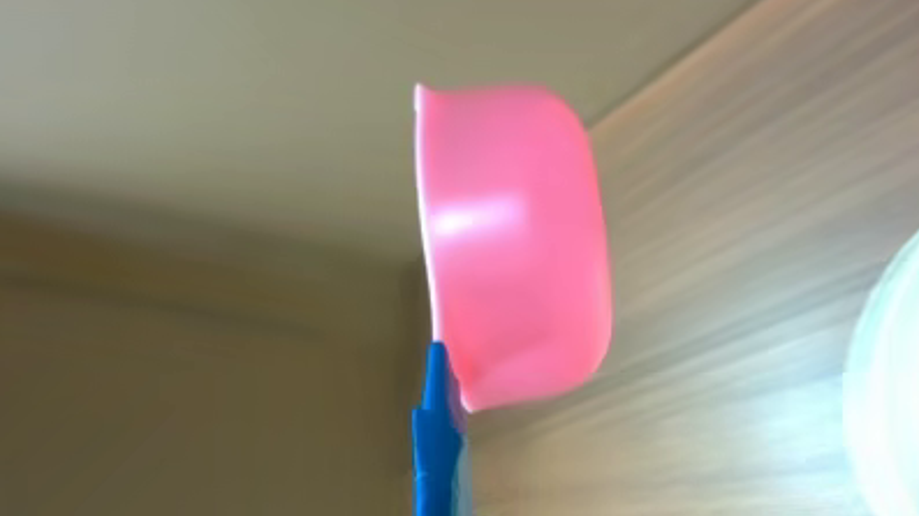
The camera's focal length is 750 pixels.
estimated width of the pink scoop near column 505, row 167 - 3 cm
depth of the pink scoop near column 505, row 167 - 14 cm
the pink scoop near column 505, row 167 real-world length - 6 cm
